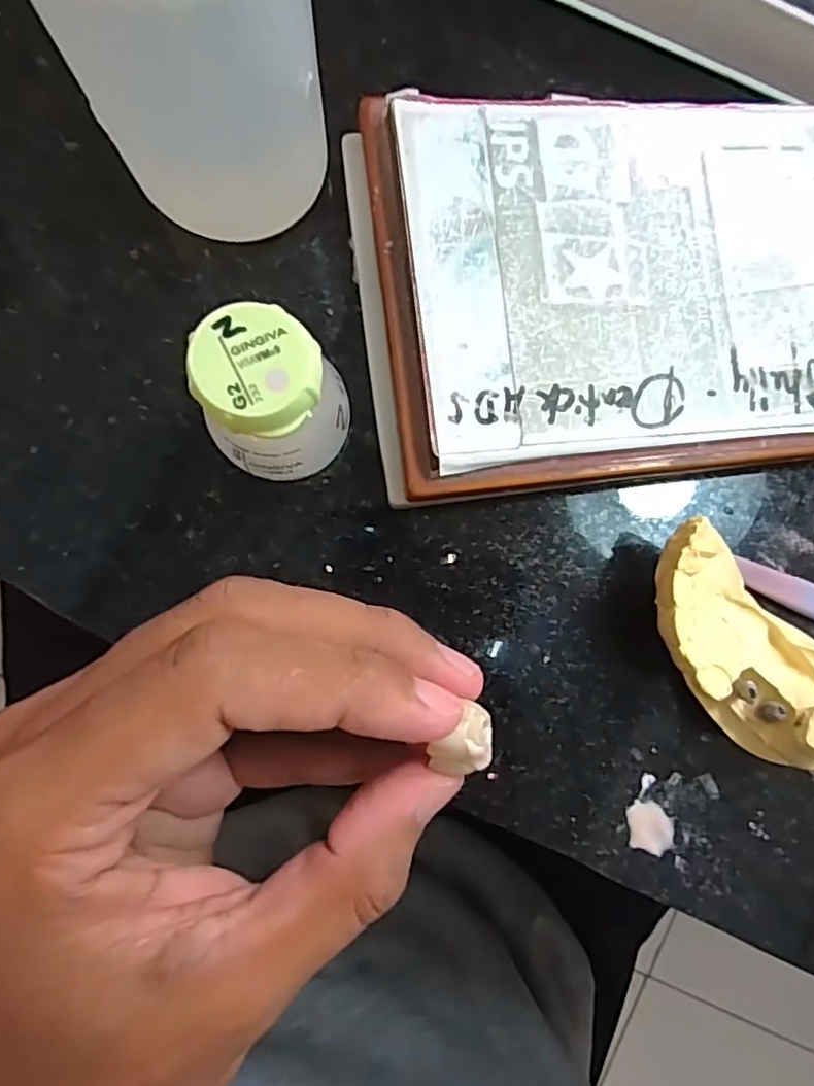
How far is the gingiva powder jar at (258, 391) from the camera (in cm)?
14.2
